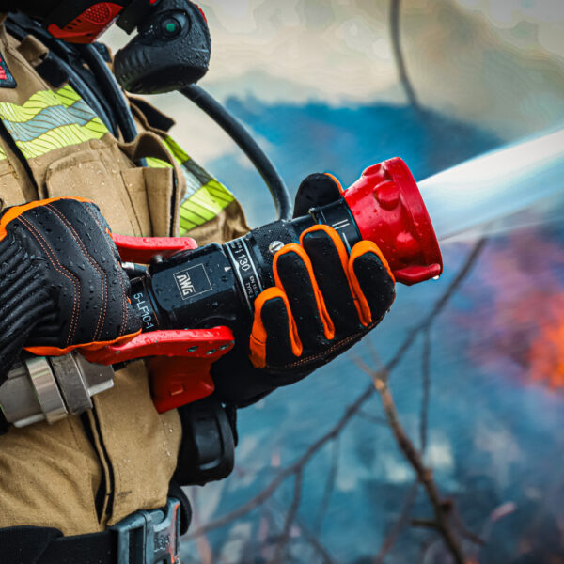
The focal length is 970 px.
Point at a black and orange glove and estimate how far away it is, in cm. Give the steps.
Location: (308, 306)
Opposite edges: (241, 406), (338, 190)
Span in the image = √((338 - 241)² + (406 - 190)²) = 237 px
Real span ≈ 18.8 cm
Depth = focal length · real span / span in the image = 970 · 18.8 / 237 = 76.9 cm
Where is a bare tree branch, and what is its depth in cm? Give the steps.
Location: (390, 418)
Opposite edges: (195, 537), (486, 241)
Span in the image = √((486 - 195)² + (537 - 241)²) = 415 px
Real span ≈ 61.3 cm
Depth = focal length · real span / span in the image = 970 · 61.3 / 415 = 143.3 cm
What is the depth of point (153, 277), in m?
0.79
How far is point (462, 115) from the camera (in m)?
1.44
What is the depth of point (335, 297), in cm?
76.5
